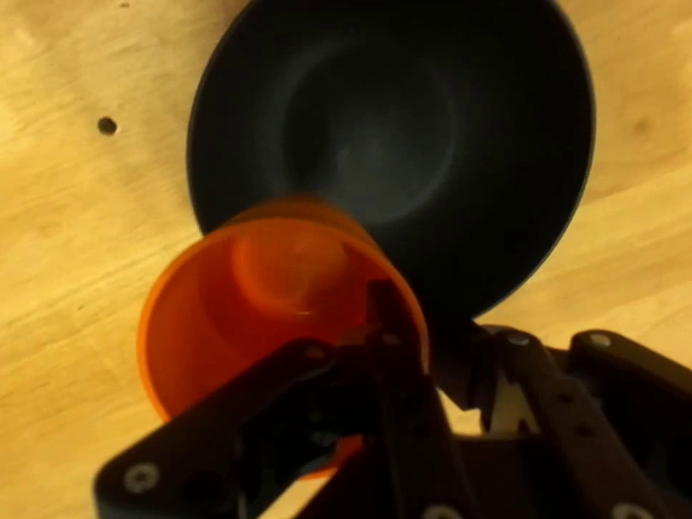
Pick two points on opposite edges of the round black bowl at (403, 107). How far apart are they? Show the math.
Actual size: about 16.9 cm
Opposite edges: (188, 158), (590, 158)
Size in pixels = 590 - 188 = 402 px
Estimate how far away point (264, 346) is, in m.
0.21
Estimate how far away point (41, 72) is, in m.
0.26
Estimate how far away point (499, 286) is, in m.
0.25
